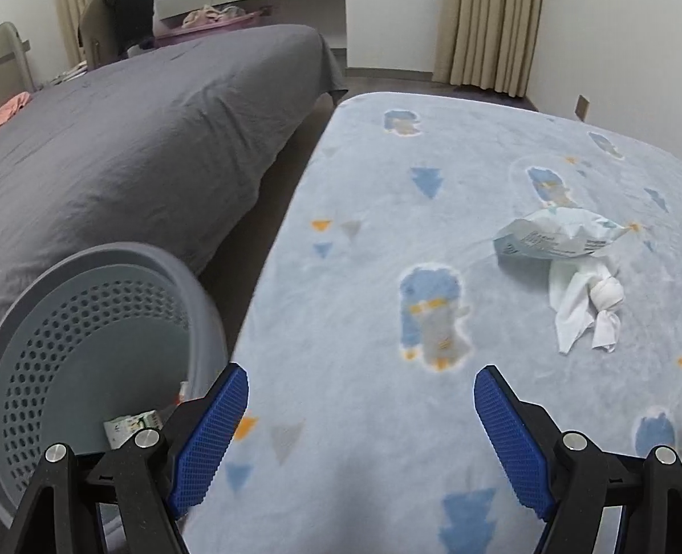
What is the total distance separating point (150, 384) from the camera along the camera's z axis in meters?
0.378

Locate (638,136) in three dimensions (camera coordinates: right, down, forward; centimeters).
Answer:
(85.6, -41.4, 67.8)

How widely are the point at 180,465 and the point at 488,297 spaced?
0.739 ft

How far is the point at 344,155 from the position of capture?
0.370 metres

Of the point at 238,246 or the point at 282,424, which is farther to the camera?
the point at 238,246

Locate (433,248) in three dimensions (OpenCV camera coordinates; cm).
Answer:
(7.4, -2.3, 27.1)

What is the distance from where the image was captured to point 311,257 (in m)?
0.270

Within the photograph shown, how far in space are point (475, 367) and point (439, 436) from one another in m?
0.051

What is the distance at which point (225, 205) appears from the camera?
644 mm

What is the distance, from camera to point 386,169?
1.145ft

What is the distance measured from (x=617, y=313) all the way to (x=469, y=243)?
143 millimetres

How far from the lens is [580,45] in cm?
91.7

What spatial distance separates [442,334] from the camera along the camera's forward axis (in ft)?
0.721

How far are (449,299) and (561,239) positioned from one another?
0.301 ft

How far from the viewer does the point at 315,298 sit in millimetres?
243

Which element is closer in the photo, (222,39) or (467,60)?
(222,39)

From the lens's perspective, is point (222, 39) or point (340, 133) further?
point (222, 39)
